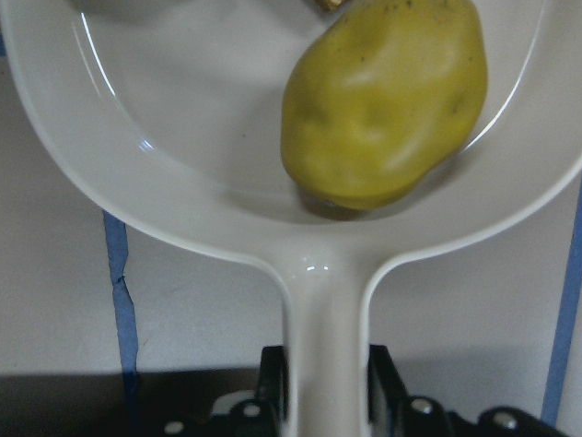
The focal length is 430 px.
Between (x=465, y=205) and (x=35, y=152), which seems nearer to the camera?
(x=465, y=205)

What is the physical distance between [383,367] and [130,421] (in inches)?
6.68

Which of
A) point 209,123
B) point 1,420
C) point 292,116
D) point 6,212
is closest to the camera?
point 292,116

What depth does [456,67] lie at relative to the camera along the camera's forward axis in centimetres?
13.7

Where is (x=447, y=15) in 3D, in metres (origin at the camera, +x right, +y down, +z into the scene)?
(0.050, -0.065, 0.136)

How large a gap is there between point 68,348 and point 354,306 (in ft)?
0.553

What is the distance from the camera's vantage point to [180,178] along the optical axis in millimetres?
187

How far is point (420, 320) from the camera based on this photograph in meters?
0.232

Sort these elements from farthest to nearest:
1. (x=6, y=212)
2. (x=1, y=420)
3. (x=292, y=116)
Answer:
(x=1, y=420)
(x=6, y=212)
(x=292, y=116)

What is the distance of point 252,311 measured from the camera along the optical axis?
22.7cm

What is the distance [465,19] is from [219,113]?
0.337ft

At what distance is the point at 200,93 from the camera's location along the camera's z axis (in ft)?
0.611

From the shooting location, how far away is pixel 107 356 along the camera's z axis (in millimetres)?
230

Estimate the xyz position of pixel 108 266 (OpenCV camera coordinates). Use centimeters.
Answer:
(-9.3, 2.5, 21.8)

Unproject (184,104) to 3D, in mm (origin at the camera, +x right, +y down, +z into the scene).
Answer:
(-46, -49, 187)

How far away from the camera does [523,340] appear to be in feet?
0.777

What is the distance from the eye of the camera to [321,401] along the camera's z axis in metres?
0.136

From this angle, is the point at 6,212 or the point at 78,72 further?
the point at 6,212

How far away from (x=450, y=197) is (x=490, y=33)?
0.241 ft

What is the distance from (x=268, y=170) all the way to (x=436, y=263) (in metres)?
0.102

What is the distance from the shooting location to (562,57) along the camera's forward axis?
0.172 metres
